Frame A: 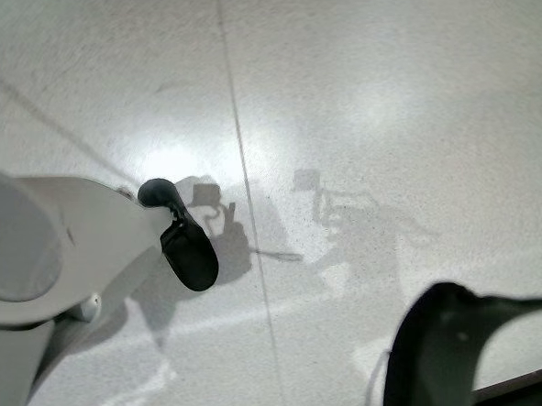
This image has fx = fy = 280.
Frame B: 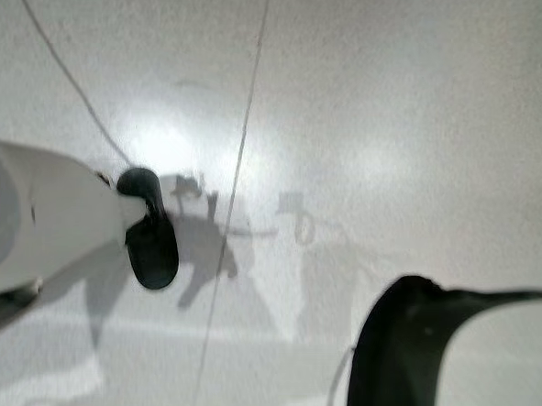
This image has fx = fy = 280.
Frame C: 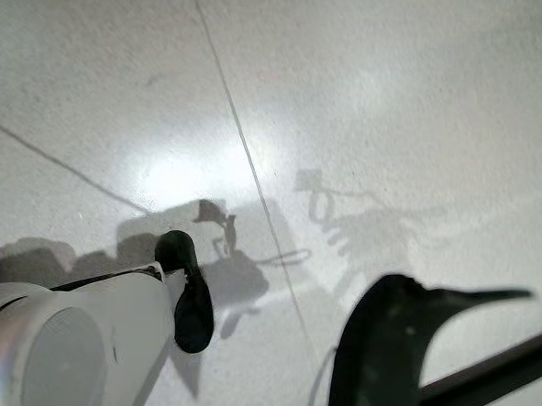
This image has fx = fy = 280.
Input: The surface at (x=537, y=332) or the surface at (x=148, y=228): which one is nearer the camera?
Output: surface at (x=148, y=228)
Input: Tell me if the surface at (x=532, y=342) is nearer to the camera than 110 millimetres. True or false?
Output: false
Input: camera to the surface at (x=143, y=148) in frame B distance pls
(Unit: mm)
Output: 226
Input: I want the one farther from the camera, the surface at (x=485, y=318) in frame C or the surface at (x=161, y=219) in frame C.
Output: surface at (x=485, y=318) in frame C
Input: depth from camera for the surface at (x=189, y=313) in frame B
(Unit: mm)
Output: 245
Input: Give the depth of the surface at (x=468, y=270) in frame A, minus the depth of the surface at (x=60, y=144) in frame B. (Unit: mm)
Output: 34
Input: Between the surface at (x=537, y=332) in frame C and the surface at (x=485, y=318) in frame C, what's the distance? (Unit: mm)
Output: 43
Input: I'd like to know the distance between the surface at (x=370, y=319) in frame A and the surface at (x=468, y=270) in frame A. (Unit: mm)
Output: 90
